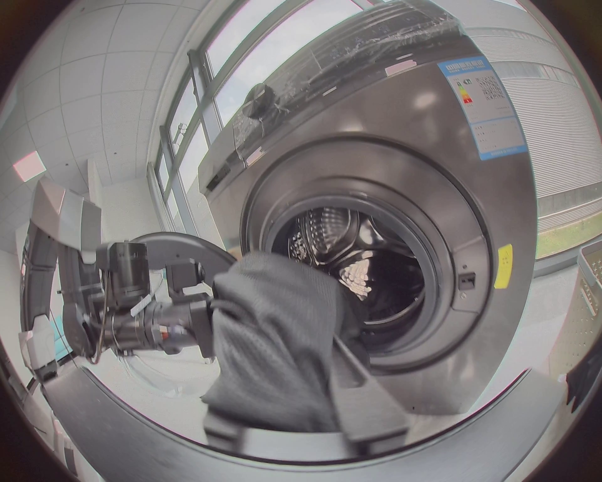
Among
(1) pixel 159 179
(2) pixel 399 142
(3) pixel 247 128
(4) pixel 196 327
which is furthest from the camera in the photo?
(1) pixel 159 179

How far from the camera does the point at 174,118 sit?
1733 millimetres

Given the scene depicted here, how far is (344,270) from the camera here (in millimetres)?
593

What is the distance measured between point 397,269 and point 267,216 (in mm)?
430

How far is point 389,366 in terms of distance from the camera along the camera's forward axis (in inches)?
9.79

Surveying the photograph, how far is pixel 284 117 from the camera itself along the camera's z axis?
19.0 centimetres

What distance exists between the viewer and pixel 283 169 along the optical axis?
0.772ft

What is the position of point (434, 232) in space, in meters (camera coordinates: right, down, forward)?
(0.152, -0.009, 0.154)

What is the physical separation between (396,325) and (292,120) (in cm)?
39.5

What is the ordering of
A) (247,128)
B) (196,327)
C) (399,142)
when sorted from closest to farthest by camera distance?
(196,327) < (399,142) < (247,128)

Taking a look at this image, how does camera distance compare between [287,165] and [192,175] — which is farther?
[192,175]

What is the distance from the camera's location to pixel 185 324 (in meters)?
0.12

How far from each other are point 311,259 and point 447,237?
1.692 feet

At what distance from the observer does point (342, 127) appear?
0.530ft

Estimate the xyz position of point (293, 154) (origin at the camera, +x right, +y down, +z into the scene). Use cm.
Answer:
(-1.2, -12.2, 21.4)

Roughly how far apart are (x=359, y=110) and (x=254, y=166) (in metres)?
0.18

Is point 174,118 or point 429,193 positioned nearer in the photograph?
point 429,193

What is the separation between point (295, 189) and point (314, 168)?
46 millimetres

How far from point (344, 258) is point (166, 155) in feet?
10.50

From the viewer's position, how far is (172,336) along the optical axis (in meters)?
0.11

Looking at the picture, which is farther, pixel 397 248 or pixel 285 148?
pixel 397 248

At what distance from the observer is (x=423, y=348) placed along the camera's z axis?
7.82 inches

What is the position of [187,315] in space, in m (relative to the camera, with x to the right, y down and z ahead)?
(-0.106, 0.070, 0.124)
